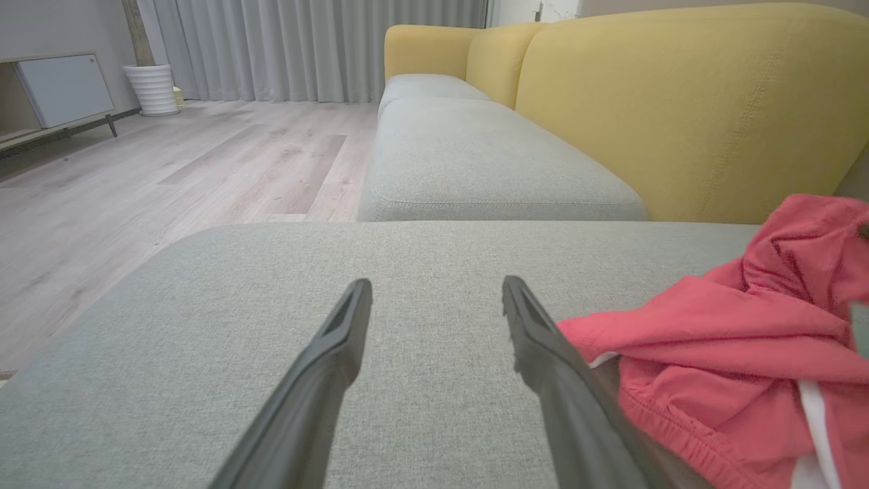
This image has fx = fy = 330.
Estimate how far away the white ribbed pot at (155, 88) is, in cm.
241.4
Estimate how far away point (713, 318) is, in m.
0.204
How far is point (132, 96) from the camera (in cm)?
252.7
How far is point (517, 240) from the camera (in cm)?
38.8
